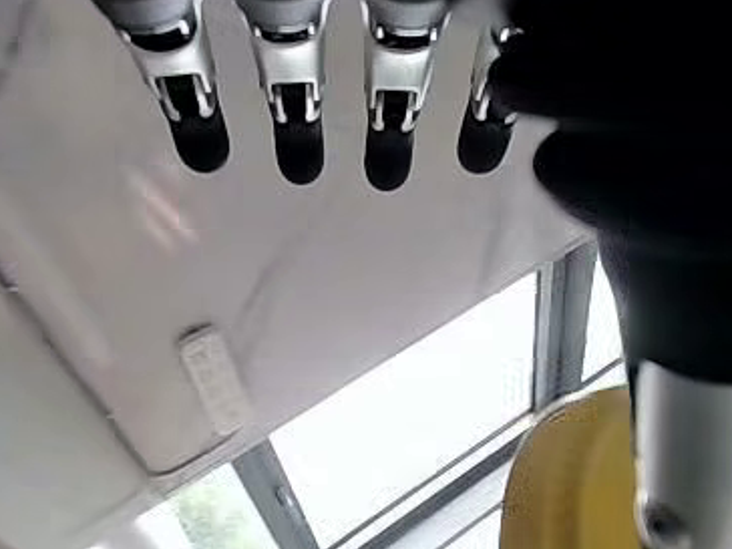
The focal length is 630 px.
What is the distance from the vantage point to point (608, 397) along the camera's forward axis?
270mm

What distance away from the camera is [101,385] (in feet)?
2.756

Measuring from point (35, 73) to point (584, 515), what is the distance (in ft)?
2.236

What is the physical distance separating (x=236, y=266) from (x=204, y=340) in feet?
0.390

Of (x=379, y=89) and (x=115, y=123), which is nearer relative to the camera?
(x=379, y=89)

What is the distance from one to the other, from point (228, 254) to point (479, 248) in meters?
0.483

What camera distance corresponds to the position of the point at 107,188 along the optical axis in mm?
757

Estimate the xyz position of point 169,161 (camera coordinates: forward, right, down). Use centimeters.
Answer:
(78.5, -23.4, -13.1)

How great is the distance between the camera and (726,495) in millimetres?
62

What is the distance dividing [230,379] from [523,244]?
617 millimetres

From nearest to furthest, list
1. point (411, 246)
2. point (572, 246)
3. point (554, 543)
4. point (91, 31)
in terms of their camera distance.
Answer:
point (554, 543)
point (91, 31)
point (411, 246)
point (572, 246)

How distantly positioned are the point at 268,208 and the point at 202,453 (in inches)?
15.93

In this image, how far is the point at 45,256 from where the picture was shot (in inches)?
29.36

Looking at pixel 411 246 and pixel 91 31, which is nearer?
pixel 91 31

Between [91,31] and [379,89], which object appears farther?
[91,31]

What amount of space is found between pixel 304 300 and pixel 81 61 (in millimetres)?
426

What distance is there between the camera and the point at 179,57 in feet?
0.486

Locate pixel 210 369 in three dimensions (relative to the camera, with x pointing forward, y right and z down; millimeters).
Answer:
(918, -229, 140)

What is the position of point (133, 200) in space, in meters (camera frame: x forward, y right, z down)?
(0.778, -0.277, -0.086)

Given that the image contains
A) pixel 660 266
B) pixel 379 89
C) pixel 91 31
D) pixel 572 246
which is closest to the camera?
pixel 660 266

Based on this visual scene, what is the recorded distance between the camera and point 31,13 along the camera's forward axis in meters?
0.660

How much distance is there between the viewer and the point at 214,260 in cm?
86.4

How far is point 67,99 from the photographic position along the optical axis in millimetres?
703
